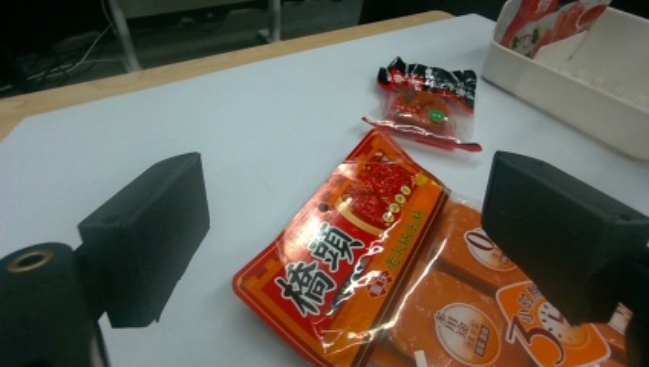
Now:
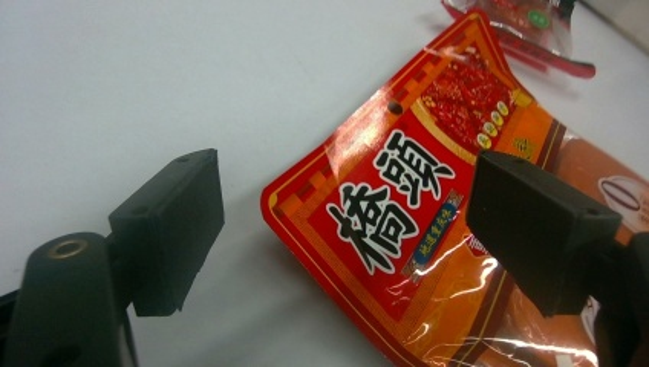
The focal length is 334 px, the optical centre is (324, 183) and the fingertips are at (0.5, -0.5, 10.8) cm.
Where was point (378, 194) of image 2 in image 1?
[310, 266]
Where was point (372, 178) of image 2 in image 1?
[306, 257]
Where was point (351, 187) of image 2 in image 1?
[292, 265]
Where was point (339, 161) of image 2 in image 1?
[285, 249]
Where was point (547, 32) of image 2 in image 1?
[444, 124]
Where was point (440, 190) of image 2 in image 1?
[353, 257]
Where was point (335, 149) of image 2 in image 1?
[283, 242]
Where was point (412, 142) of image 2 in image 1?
[334, 229]
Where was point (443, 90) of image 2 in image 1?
[358, 187]
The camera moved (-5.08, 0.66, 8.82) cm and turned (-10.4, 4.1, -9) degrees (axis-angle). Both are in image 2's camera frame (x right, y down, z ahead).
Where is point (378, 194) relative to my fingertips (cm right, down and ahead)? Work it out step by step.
In image 1: (310, 266)
Lens distortion: small
With the camera's turn undone = (310, 266) rotated by (10.4, -4.1, 9) degrees = (279, 199)
Shift in x = 279 - 378 = -99 px
Pixels from centre = 279 - 324 = -45 px
Depth = (focal length * move right - pixels from centre * move ahead) / shift = (334 * (-5.08) - (-45) * 8.82) / (-99) = (-1696.72 - (-396.9)) / (-99) = -1299.82 / (-99) = 13.1 cm
Right of the camera = (x - centre x) * depth / focal length = (378 - 324) * 13.1 / 334 = 2.1 cm
Down from the camera = (y - centre y) * depth / focal length = (194 - 183) * 13.1 / 334 = 0.4 cm
From the fingertips = (right, down, depth) - fingertips = (2.1, 0.4, 13.1) - (0.5, -0.5, 10.8) = (1.6, 0.9, 2.3) cm
Is that point where the fingertips would close? no
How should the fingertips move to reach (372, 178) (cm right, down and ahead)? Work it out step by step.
In image 1: (306, 257)
Lens distortion: small
With the camera's turn undone = (306, 257) rotated by (10.4, -4.1, 9) degrees = (276, 190)
Shift in x = 276 - 372 = -96 px
Pixels from centre = 276 - 324 = -48 px
Depth = (focal length * move right - pixels from centre * move ahead) / shift = (334 * (-5.08) - (-48) * 8.82) / (-96) = (-1696.72 - (-423.36)) / (-96) = -1273.36 / (-96) = 13.3 cm
Right of the camera = (x - centre x) * depth / focal length = (372 - 324) * 13.3 / 334 = 1.9 cm
Down from the camera = (y - centre y) * depth / focal length = (178 - 183) * 13.3 / 334 = -0.2 cm
From the fingertips = (right, down, depth) - fingertips = (1.9, -0.2, 13.3) - (0.5, -0.5, 10.8) = (1.4, 0.3, 2.5) cm
Is that point where the fingertips would close? no
